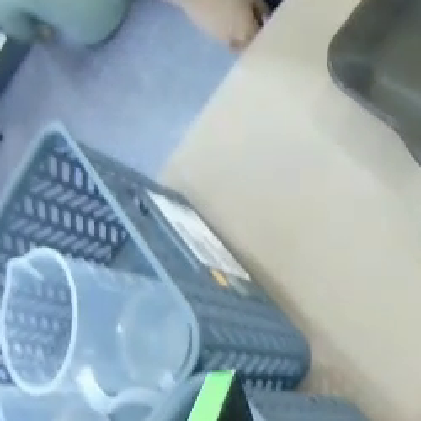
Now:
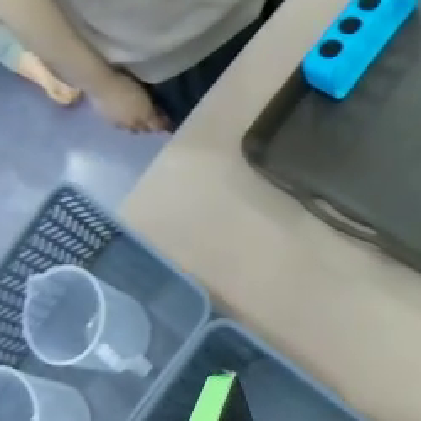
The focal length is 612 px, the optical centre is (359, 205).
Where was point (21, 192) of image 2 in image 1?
[183, 118]
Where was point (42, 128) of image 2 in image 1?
[211, 49]
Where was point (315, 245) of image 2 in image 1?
out of view
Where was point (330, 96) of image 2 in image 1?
out of view
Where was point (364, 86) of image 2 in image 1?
out of view
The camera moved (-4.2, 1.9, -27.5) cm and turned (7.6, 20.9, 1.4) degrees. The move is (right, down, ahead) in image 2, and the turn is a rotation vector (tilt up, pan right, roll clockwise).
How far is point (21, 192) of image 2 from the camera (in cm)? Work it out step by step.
In image 1: (183, 118)
Lens distortion: too large to triangulate
Estimated depth ≈ 182.8 cm
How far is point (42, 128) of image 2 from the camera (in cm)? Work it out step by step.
In image 1: (211, 49)
Lens distortion: too large to triangulate
Estimated depth ≈ 190.7 cm
